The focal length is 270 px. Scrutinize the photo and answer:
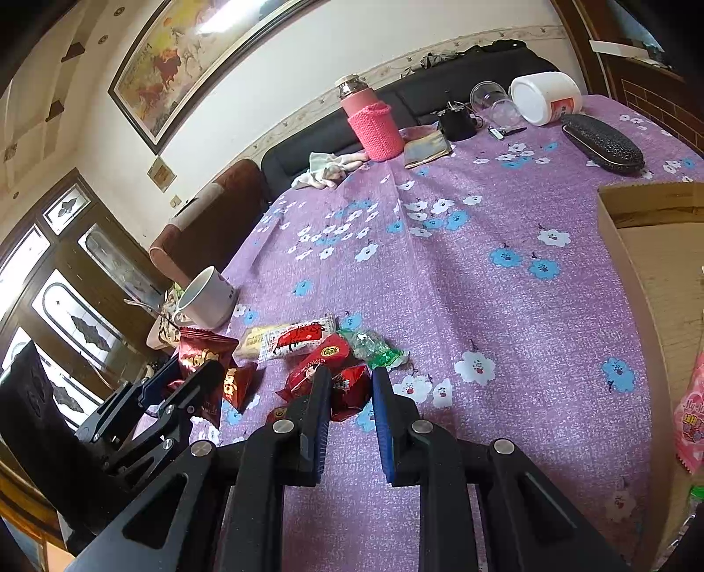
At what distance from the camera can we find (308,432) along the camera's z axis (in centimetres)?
7.7

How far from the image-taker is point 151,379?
15.3 centimetres

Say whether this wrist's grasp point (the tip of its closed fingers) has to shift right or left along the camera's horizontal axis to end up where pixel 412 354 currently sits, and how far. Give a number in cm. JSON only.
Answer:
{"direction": "right", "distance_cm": 4.3}

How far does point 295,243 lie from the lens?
420 millimetres

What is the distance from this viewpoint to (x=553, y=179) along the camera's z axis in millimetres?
198

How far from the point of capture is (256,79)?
120.1 cm

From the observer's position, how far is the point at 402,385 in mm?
169

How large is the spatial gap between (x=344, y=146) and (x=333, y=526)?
1.549 meters

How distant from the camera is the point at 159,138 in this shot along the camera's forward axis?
4.994ft

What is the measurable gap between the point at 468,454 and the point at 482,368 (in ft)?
0.275

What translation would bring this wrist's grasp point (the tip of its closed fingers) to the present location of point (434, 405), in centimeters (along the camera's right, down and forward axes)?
(5.0, 2.4, 1.8)

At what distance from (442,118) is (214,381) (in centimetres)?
49.1

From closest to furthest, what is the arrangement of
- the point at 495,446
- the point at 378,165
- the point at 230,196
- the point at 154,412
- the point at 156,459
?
the point at 495,446, the point at 156,459, the point at 154,412, the point at 378,165, the point at 230,196

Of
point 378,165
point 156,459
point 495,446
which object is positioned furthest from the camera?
point 378,165

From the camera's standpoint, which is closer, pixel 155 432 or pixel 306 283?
pixel 155 432

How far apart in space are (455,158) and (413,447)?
0.392m

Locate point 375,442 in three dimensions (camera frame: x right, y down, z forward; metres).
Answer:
(0.017, 0.086, 0.152)

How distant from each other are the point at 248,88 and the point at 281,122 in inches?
13.95

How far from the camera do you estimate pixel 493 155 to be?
286 mm

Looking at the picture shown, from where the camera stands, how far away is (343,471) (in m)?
0.148

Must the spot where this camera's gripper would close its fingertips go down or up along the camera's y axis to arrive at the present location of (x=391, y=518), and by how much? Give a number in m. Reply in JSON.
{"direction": "down", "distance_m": 0.081}

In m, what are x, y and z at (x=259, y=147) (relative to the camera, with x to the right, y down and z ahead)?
(-0.625, -1.106, 1.608)

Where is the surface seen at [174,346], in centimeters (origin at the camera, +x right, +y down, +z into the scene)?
(-136.7, 32.9, 179.5)

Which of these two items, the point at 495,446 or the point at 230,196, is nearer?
the point at 495,446

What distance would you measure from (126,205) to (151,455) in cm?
339.3

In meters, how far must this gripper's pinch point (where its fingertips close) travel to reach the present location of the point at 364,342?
0.063
